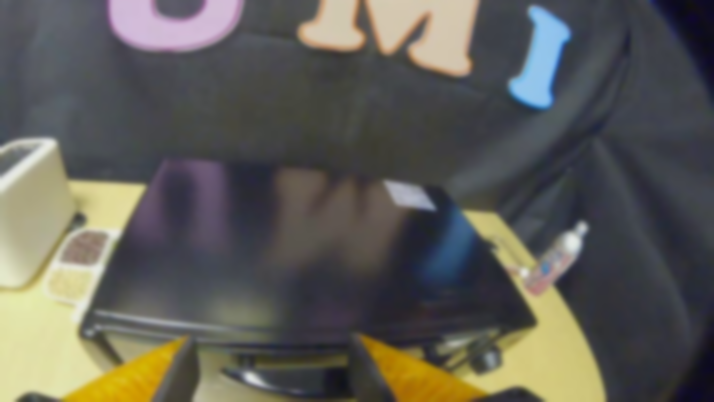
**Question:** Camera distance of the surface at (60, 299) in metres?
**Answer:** about 0.241m

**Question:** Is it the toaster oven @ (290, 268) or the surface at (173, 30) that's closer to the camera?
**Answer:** the toaster oven @ (290, 268)

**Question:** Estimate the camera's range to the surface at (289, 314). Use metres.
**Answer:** about 0.166m

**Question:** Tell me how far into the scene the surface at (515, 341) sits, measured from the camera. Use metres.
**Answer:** about 0.233m

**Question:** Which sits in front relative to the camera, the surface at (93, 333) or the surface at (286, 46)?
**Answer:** the surface at (93, 333)

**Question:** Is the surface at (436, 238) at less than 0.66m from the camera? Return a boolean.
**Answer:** true

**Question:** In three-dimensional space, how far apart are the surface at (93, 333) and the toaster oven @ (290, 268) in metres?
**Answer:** about 0.133m

